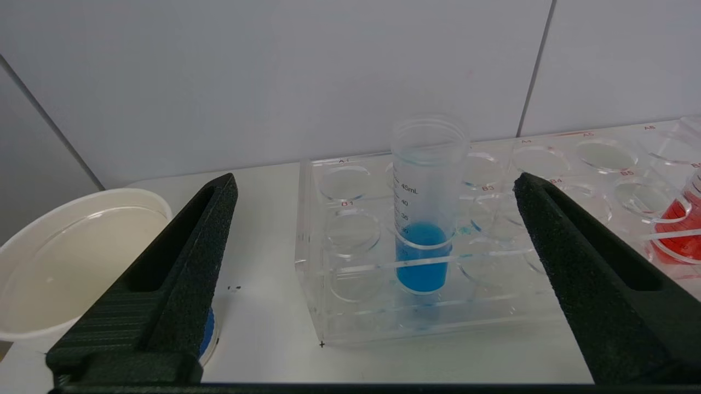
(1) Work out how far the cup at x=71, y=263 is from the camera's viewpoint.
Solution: about 0.175 m
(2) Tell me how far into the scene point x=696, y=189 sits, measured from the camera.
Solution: about 0.189 m
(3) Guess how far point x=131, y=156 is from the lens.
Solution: about 0.331 m
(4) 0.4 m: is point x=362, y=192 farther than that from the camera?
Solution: no
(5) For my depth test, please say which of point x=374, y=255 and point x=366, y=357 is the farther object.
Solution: point x=374, y=255
